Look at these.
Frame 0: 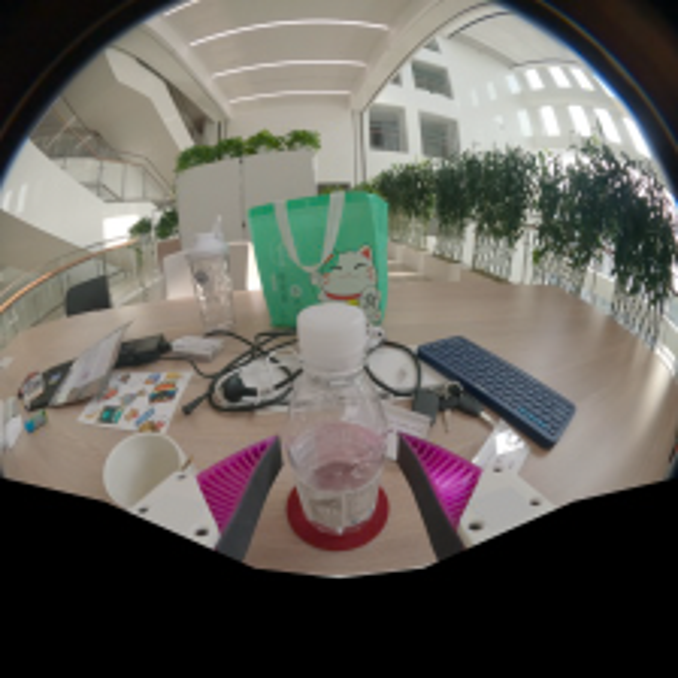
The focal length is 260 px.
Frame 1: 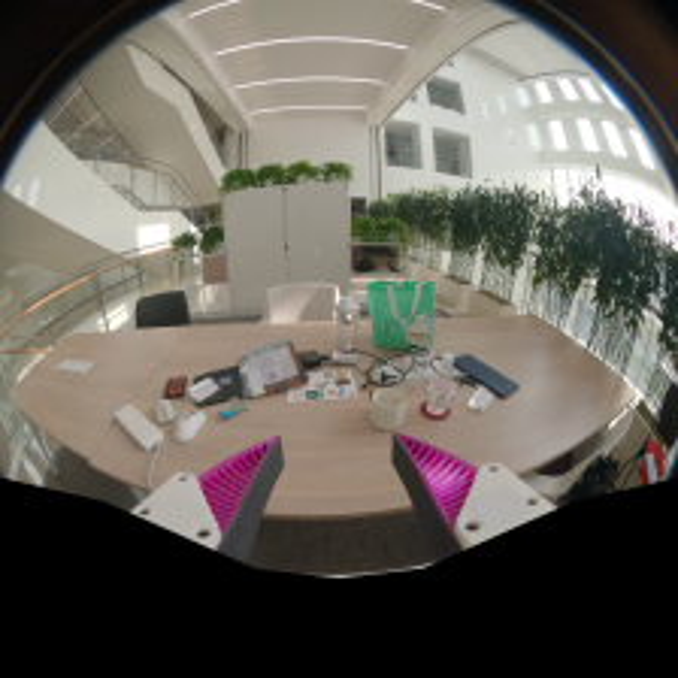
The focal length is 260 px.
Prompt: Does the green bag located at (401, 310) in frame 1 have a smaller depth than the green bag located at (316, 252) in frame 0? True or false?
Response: false

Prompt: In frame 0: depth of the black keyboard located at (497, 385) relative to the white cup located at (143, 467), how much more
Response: around 15.5 centimetres

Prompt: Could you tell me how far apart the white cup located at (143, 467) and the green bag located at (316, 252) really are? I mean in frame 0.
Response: around 41.1 centimetres

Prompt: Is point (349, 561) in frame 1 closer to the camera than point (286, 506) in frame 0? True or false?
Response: false

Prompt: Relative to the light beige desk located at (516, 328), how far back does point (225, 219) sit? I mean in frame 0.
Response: around 187.5 centimetres

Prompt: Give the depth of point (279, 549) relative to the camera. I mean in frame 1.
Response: around 90.5 centimetres

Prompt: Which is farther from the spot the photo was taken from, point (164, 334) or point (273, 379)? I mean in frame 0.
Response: point (164, 334)

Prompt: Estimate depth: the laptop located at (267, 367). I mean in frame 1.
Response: around 85.7 centimetres

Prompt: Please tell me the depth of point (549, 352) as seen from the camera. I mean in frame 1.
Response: around 95.8 centimetres

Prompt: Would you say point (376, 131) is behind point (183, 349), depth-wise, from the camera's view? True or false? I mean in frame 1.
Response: true

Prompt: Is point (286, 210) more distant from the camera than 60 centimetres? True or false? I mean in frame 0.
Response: false

